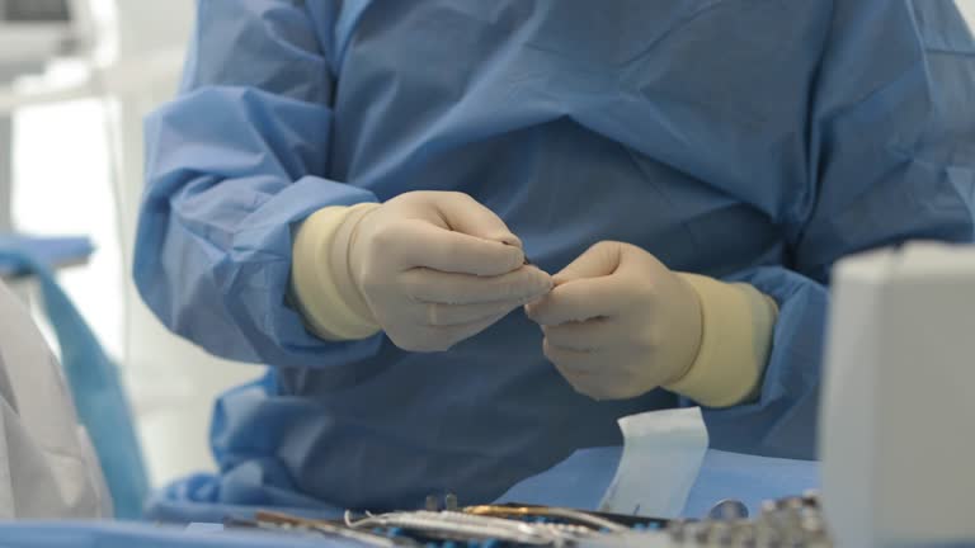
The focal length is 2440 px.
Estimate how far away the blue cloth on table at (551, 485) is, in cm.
134.4
